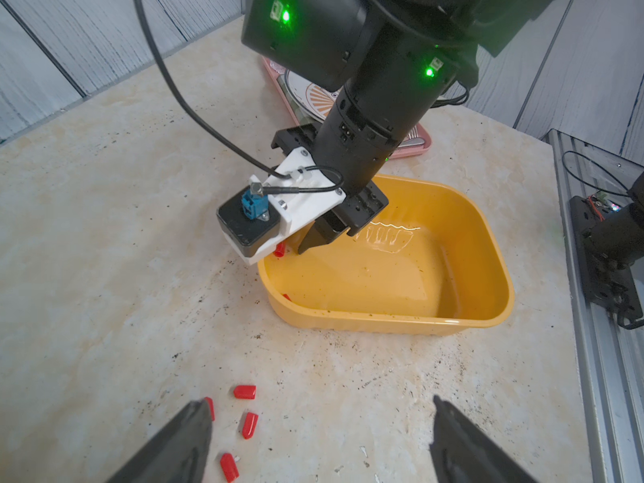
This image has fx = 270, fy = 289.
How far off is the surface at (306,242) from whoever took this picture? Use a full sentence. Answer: The estimated depth of the surface at (306,242) from the camera is 25.2 cm.
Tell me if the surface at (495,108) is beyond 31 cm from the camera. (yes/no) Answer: yes
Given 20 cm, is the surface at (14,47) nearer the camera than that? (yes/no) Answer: no
